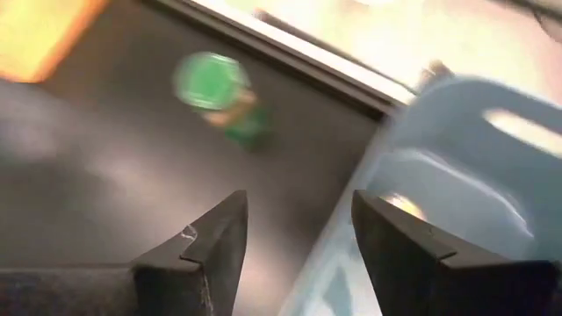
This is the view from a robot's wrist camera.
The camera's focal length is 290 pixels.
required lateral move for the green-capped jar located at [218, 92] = Left.
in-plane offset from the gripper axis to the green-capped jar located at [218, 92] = 57 mm to the left, 25 mm up.
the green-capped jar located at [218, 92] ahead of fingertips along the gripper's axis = 126 mm.
